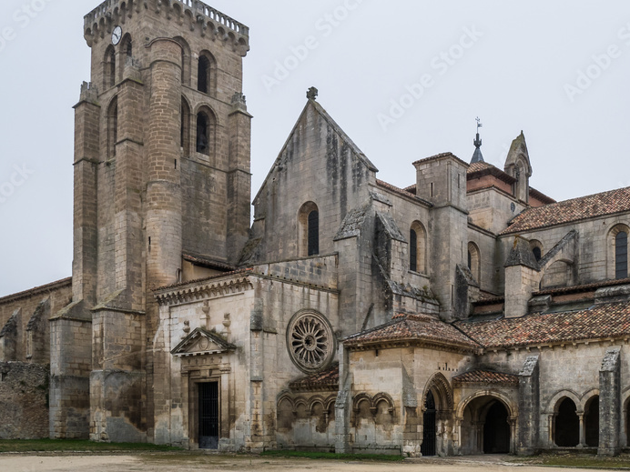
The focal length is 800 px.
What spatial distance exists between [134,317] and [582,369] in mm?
19617

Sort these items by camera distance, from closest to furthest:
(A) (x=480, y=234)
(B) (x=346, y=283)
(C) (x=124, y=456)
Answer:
(C) (x=124, y=456), (B) (x=346, y=283), (A) (x=480, y=234)

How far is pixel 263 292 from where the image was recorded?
30246 mm

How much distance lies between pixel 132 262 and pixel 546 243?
20.0 metres

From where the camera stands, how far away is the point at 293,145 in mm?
37295

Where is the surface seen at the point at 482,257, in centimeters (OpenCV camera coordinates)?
(845, 110, 3971)

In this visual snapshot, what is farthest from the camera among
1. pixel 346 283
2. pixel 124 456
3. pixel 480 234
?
pixel 480 234

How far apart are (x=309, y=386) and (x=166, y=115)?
15.5 metres

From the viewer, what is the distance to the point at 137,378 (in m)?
36.5

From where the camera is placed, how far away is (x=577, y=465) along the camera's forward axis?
2361cm

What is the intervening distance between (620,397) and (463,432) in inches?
236

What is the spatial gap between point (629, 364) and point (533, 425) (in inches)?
158

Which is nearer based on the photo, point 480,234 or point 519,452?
point 519,452

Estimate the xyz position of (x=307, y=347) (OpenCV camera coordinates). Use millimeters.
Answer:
(-295, 4427, 31730)

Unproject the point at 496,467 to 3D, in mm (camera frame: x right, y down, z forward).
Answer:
(5228, 6684, 22794)

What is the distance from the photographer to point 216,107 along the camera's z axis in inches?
1661

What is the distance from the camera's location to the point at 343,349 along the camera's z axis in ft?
95.8

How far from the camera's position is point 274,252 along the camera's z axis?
1489 inches

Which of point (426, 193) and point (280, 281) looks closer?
point (280, 281)

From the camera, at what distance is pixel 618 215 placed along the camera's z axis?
118ft

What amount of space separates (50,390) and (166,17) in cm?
1897

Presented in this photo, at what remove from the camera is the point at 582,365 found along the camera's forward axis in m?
28.1

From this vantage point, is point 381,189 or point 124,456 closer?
point 124,456
